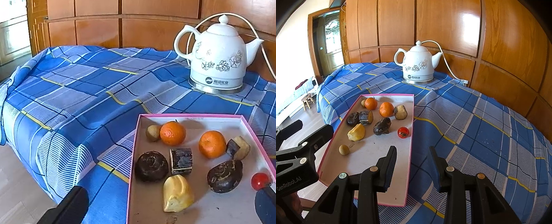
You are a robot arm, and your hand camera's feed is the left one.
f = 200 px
1. How much further from the lens than the small red fruit located at (260,180) is the white flowered kettle located at (218,61)? Answer in cm.
22.5 cm
2. How much further from the lens than point (242,181) is point (88,24)? Answer in cm.
75.6 cm
3. How much further from the lens than point (111,186) is point (274,125)? Answer in cm.
8.9 cm
